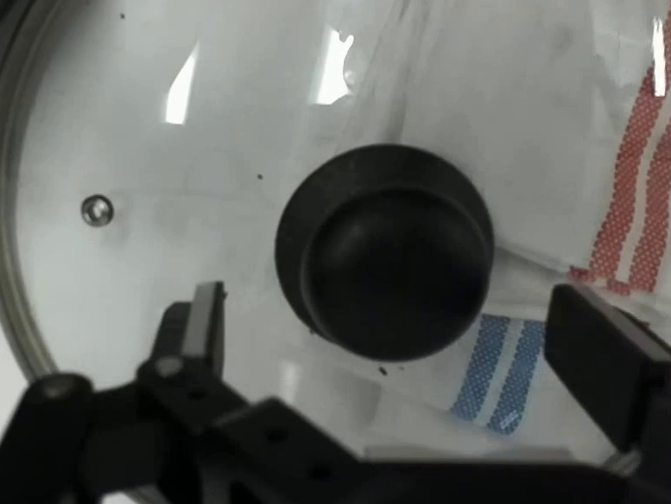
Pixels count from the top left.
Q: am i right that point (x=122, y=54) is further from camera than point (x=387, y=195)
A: yes
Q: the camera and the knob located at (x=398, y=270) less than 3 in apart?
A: no
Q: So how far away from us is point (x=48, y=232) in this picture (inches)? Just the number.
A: 8.0
